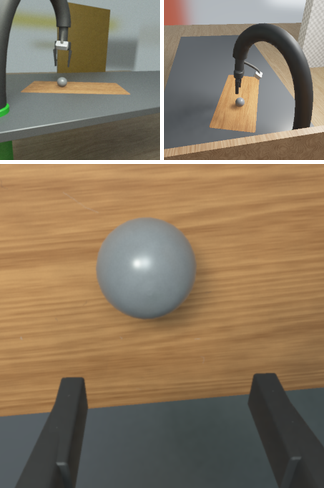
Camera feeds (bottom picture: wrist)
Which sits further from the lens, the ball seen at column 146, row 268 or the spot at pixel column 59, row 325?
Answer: spot at pixel column 59, row 325
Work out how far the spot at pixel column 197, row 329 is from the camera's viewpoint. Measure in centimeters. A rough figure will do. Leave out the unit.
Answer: 26
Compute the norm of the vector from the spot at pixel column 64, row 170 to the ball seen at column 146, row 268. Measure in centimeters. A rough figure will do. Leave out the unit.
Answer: 8
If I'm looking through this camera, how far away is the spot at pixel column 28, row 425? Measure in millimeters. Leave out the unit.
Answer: 301
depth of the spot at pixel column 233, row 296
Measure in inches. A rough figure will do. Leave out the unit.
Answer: 10
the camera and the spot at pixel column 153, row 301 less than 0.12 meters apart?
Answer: Nope
